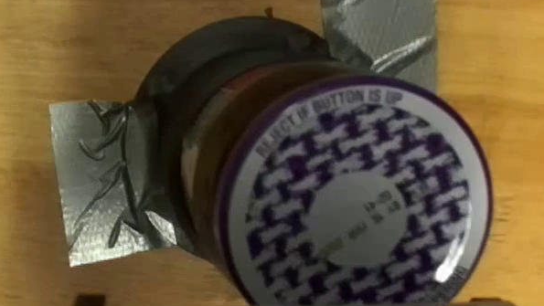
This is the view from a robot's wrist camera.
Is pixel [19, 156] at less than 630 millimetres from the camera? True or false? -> True.
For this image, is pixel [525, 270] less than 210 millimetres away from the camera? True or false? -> False.
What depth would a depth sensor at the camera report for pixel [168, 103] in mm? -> 270
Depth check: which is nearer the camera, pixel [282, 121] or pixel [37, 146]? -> pixel [282, 121]
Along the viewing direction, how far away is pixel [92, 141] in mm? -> 274
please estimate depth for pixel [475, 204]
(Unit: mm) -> 168
